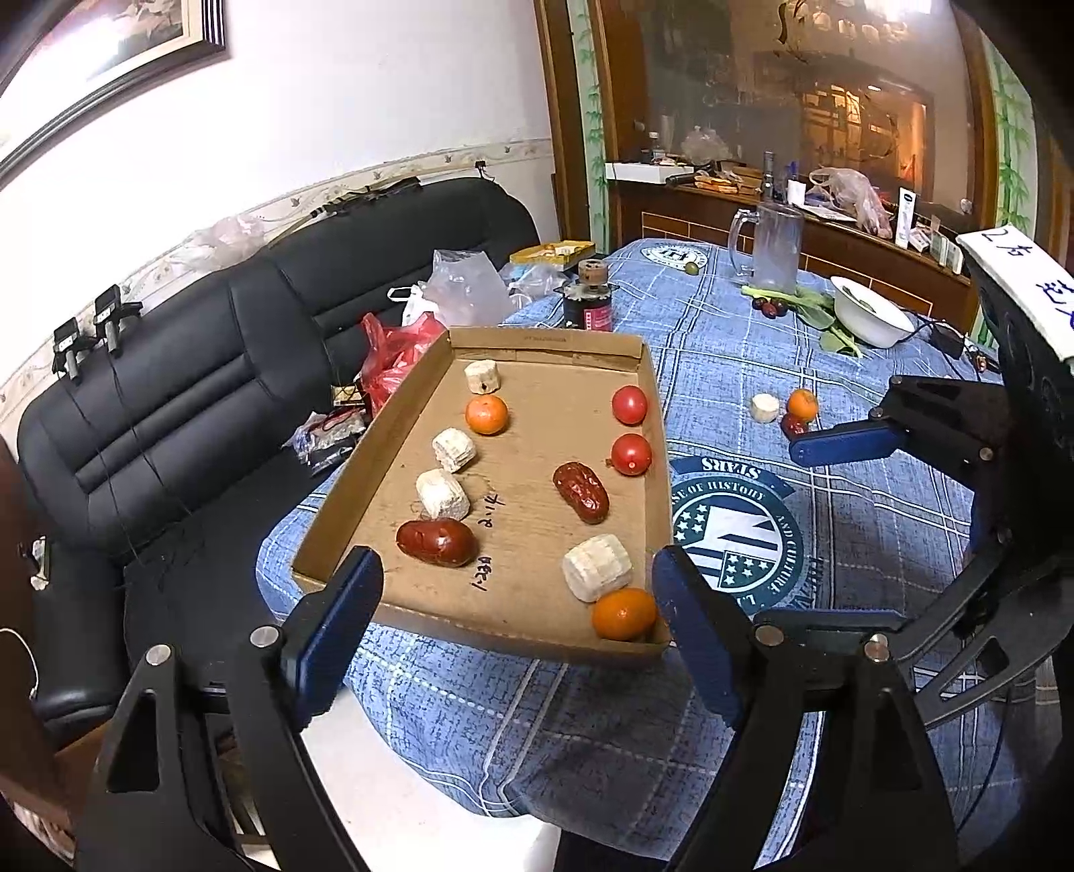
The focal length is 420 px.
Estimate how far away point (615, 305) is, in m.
0.516
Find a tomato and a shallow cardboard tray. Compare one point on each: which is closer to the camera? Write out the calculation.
Tomato: pixel (631, 455), depth ≈ 28.3 cm
Shallow cardboard tray: pixel (512, 601), depth ≈ 22.4 cm
Compare the depths: 22.4 < 28.3
Closer: shallow cardboard tray
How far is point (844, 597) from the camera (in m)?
0.194
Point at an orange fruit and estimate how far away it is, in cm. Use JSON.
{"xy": [624, 613], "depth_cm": 18.8}
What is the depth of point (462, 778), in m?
0.167
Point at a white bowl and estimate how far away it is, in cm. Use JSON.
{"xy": [859, 316], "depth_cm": 39.7}
